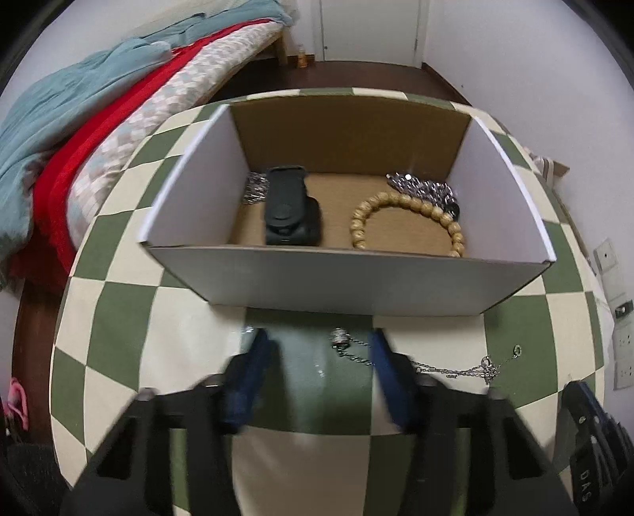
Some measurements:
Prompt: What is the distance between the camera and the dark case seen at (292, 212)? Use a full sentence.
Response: The distance between the camera and the dark case seen at (292, 212) comes out to 10.5 centimetres.

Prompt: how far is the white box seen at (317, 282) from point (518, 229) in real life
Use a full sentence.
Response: From point (518, 229) to the white box seen at (317, 282) it is 10.7 centimetres.

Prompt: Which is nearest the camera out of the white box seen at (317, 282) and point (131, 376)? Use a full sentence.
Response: Between the white box seen at (317, 282) and point (131, 376), the lens is nearest to the white box seen at (317, 282).

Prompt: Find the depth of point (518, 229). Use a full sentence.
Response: In this image, the depth of point (518, 229) is roughly 9.3 centimetres.

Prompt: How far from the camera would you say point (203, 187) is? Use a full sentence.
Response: Point (203, 187) has a depth from the camera of 12.5 centimetres.

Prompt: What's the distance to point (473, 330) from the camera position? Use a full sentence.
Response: The range from the camera to point (473, 330) is 12.9 centimetres.

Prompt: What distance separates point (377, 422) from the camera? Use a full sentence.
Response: Relative to the camera, point (377, 422) sits at a depth of 11.0 centimetres.

